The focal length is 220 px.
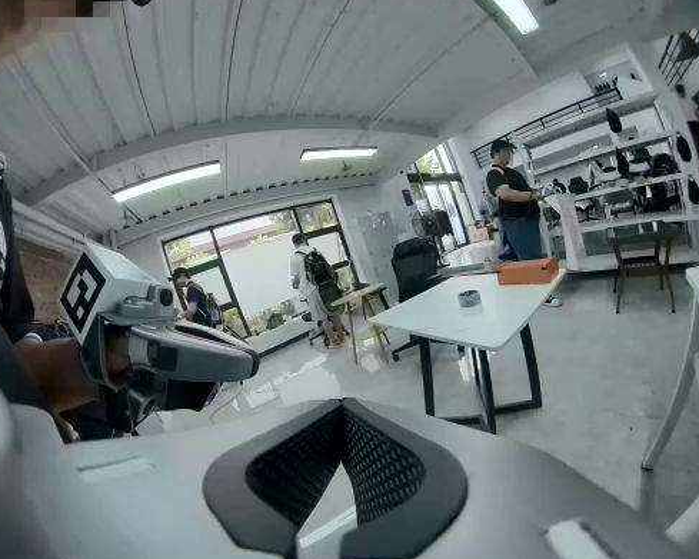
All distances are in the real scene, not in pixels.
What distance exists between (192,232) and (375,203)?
3904 mm

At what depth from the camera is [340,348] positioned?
2.776 meters

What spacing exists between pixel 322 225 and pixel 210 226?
7.340 feet

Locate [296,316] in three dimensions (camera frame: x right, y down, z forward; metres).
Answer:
(-1.020, 0.710, 4.032)

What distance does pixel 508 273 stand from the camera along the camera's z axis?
0.833 meters

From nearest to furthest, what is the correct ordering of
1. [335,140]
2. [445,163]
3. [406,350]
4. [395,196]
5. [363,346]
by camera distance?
[406,350]
[363,346]
[335,140]
[395,196]
[445,163]

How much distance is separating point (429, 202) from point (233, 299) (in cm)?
530.9

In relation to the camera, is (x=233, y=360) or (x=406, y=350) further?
(x=406, y=350)

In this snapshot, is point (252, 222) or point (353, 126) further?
point (252, 222)

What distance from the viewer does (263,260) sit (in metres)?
3.971

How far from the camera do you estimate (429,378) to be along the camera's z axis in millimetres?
1005

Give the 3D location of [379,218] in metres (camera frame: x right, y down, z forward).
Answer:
(0.630, -1.298, 4.464)

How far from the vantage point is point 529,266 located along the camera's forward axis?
0.736m

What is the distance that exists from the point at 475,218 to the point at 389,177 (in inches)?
151.13

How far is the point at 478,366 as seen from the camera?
1.203 m

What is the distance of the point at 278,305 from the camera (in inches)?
157.98

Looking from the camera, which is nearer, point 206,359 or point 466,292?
point 206,359

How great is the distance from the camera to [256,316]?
3.796 metres

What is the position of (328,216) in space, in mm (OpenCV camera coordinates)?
(-470, -1396, 4693)

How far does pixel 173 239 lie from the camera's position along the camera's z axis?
10.596 ft

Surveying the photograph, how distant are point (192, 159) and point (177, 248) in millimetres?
1896

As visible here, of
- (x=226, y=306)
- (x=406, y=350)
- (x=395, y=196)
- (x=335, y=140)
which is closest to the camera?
(x=406, y=350)

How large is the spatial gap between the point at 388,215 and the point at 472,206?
4020 mm
